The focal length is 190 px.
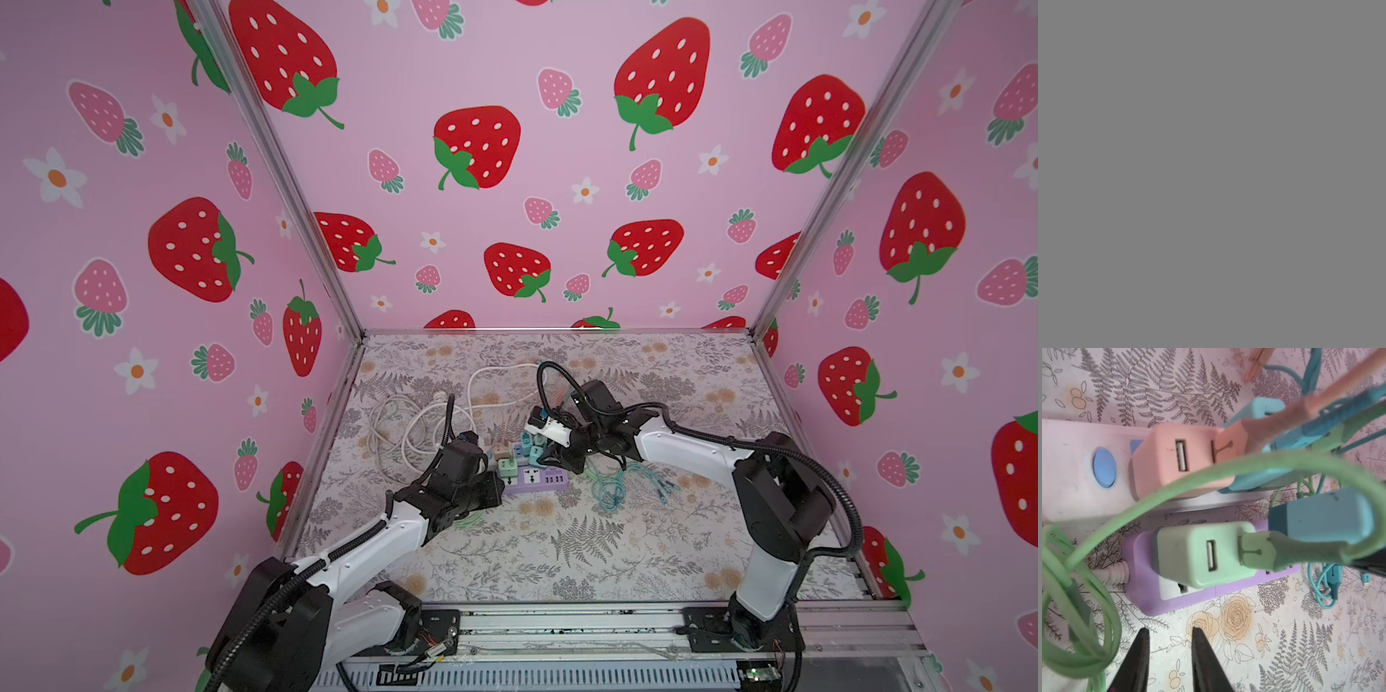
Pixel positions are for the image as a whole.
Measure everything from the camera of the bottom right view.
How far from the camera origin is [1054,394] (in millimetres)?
110

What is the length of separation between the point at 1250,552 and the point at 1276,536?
12mm

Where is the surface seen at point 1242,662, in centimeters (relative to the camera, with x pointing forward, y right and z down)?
(18.9, 2.6, 12.8)

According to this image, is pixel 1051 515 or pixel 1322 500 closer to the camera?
pixel 1051 515

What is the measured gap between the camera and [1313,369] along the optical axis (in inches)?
6.40

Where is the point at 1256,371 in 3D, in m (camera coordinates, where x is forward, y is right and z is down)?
(0.199, 0.036, -0.129)

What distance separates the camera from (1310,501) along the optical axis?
4.53 inches

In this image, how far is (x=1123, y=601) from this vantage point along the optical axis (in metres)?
0.125

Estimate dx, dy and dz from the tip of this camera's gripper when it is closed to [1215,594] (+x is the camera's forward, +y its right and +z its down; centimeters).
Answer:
(5.0, 2.2, -0.4)

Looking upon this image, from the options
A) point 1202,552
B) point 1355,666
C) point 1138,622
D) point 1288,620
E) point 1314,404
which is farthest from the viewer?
point 1355,666

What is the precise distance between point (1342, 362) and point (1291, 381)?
160 mm

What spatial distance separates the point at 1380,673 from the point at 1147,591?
0.438m

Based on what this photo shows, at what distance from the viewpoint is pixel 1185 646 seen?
153mm

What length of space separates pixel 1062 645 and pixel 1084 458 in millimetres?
107

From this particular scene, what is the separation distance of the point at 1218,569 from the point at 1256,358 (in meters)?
0.183

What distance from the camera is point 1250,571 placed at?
0.093 metres

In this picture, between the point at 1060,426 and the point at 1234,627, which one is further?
the point at 1234,627

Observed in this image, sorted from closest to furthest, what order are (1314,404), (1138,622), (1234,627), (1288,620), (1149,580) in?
(1314,404) → (1149,580) → (1138,622) → (1234,627) → (1288,620)

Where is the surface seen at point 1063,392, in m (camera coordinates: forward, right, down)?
(0.114, -0.100, -0.081)

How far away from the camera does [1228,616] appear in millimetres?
184

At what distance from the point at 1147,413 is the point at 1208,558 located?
0.424 feet

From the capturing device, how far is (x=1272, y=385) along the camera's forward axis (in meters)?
0.259

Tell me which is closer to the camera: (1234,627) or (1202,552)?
(1202,552)

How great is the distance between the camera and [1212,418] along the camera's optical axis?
0.194 meters

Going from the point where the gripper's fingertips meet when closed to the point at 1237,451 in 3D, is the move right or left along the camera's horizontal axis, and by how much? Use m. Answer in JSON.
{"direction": "right", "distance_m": 0.030}

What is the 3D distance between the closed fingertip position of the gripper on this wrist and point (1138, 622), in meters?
0.056

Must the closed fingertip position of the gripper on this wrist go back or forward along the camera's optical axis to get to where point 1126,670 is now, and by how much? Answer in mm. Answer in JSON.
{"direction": "back", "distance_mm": 29}
